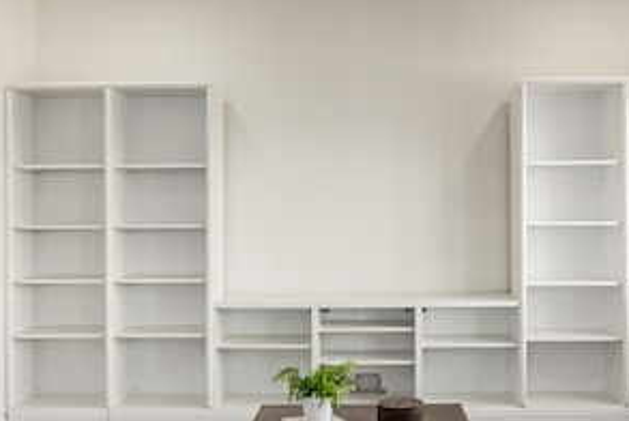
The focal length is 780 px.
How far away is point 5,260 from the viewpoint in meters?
4.74

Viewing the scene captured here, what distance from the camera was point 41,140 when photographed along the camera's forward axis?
506 cm

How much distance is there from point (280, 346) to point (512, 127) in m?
1.94

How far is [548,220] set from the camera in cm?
483

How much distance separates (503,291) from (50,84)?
9.75 feet

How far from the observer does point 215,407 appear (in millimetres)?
4623

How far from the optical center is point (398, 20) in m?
4.93

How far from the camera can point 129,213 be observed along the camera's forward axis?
4.99 m

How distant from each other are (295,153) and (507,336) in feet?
5.73

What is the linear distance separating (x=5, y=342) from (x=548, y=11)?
3866mm

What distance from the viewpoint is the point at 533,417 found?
4.46 m

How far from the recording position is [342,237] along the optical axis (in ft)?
16.3

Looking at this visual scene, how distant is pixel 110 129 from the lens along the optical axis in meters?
4.65

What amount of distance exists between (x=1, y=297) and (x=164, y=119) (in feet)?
4.67

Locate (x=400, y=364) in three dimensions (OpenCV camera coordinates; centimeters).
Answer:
(52, 92, 465)

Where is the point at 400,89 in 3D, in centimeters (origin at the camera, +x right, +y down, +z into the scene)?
(55, -77, 494)

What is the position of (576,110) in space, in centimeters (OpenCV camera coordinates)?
(165, -63, 480)

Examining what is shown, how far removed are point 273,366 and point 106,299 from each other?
108cm
